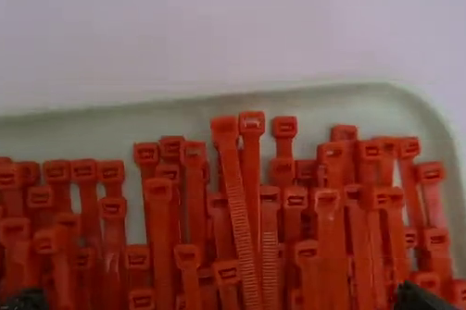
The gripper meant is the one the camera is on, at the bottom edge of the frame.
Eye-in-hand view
To aim the arm at the shallow white rounded-rectangle plastic dish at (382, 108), jog it 6.5 cm to the right and 3.2 cm up.
The fingertips would come level with the shallow white rounded-rectangle plastic dish after a forward move of 7.3 cm.
